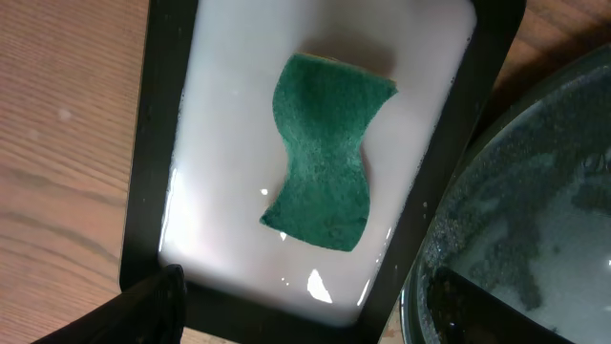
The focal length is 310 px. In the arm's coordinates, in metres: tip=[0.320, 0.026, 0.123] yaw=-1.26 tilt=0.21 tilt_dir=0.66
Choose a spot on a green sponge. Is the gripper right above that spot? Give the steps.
Green sponge: at (324, 154)
Where the gripper would land: (319, 184)
Error right in the picture ≈ 0.003 m
Error up in the picture ≈ 0.019 m
Picture right, in the arm's axes = (cos(yaw), sin(yaw)) = (cos(-1.26), sin(-1.26)) = (0.306, -0.952)
Picture up, in the arm's axes = (-sin(yaw), cos(yaw)) = (0.952, 0.306)
Move = error right × picture right + error up × picture up = 0.003 × (0.306, -0.952) + 0.019 × (0.952, 0.306) = (0.019, 0.003) m
Goal = tip + move = (0.320, 0.026) + (0.019, 0.003) = (0.339, 0.029) m
Length of the move = √(0.019² + 0.003²) = 0.019 m
Lined up (within 0.02 m)? 0.019 < 0.02, so yes
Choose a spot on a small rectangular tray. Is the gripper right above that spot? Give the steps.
Small rectangular tray: at (154, 143)
Where the gripper would land: (319, 184)
Error right in the picture ≈ -0.108 m
Error up in the picture ≈ 0.023 m
Picture right, in the arm's axes = (cos(yaw), sin(yaw)) = (cos(-1.26), sin(-1.26)) = (0.306, -0.952)
Picture up, in the arm's axes = (-sin(yaw), cos(yaw)) = (0.952, 0.306)
Move = error right × picture right + error up × picture up = -0.108 × (0.306, -0.952) + 0.023 × (0.952, 0.306) = (-0.011, 0.110) m
Goal = tip + move = (0.320, 0.026) + (-0.011, 0.110) = (0.309, 0.136) m
Length of the move = √((-0.011)² + 0.110²) = 0.111 m
Lined up (within 0.02 m)? 0.111 ≥ 0.02, so no
